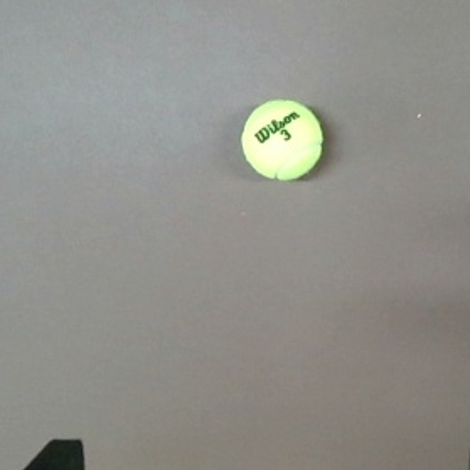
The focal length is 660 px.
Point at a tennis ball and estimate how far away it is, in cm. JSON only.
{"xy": [282, 135], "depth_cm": 53.5}
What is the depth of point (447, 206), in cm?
59.7
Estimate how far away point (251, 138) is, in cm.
54.5
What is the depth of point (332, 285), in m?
0.613
